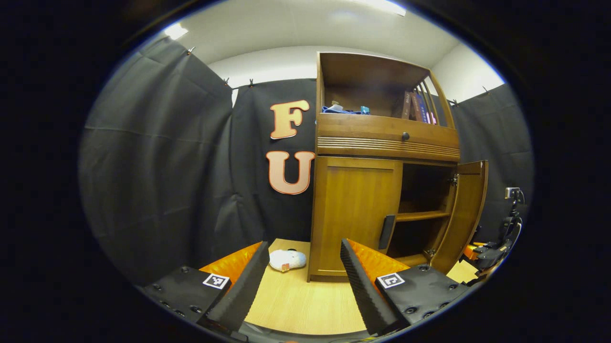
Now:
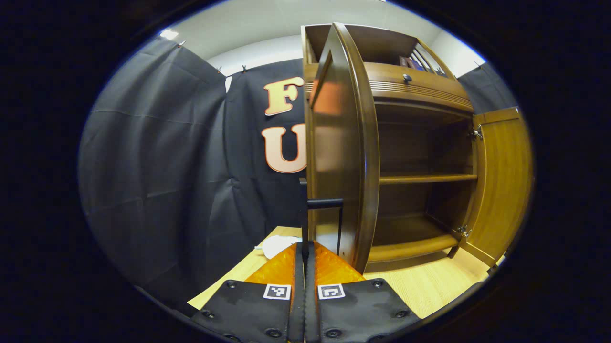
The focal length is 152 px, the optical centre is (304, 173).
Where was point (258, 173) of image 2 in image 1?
[260, 190]
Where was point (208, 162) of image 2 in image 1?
[215, 179]
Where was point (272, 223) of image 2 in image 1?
[270, 235]
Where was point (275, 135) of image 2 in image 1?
[278, 158]
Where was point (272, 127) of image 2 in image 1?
[276, 151]
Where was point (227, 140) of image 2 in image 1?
[233, 157]
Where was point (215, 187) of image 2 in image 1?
[221, 202]
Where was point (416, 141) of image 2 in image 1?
[404, 174]
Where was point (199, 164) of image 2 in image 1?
[207, 181]
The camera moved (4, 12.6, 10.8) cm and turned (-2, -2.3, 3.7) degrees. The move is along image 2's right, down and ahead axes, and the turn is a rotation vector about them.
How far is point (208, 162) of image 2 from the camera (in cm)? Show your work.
In image 1: (215, 179)
Lens distortion: too large to triangulate
Estimated depth ≈ 79.8 cm
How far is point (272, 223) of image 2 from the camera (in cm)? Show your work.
In image 1: (270, 235)
Lens distortion: too large to triangulate
Estimated depth ≈ 96.9 cm
